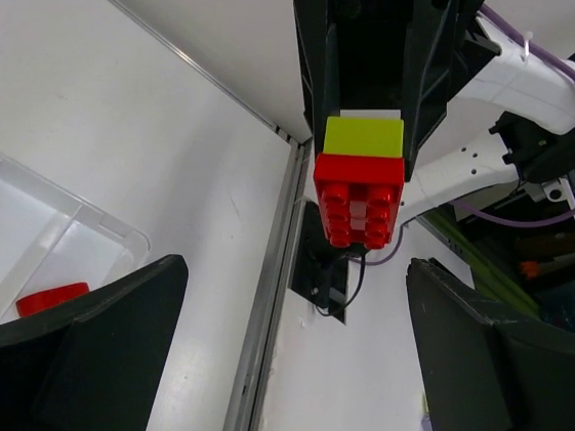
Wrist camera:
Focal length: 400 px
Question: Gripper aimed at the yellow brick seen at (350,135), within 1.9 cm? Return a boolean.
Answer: False

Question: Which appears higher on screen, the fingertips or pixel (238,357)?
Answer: The fingertips

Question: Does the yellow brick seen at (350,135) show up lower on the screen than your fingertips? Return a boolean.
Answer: False

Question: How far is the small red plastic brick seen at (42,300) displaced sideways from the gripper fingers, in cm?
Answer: 23.6 left

